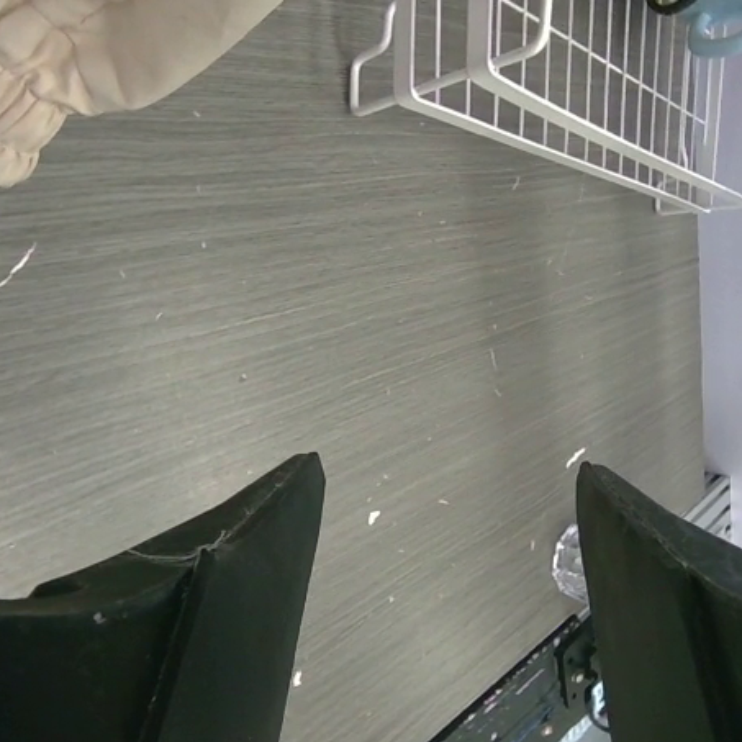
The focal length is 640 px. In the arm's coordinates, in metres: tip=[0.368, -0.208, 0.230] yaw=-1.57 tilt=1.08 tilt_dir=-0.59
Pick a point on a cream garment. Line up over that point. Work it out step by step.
Cream garment: at (18, 64)
Going straight down, the gripper lands at: (119, 408)
Gap right in the image ≈ -0.065 m
Gap up in the image ≈ 0.096 m
Image right, in the arm's axes = (cos(yaw), sin(yaw)) = (cos(-1.57), sin(-1.57)) = (0.001, -1.000)
Image up, in the arm's axes = (-sin(yaw), cos(yaw)) = (1.000, 0.001)
Move = gap right × image right + gap up × image up = -0.065 × (0.001, -1.000) + 0.096 × (1.000, 0.001) = (0.096, 0.065) m
Goal = tip + move = (0.368, -0.208) + (0.096, 0.065) = (0.464, -0.143) m
Distance to move = √(0.096² + 0.065²) = 0.116 m
Lined up already (within 0.02 m)? 0.116 ≥ 0.02, so no
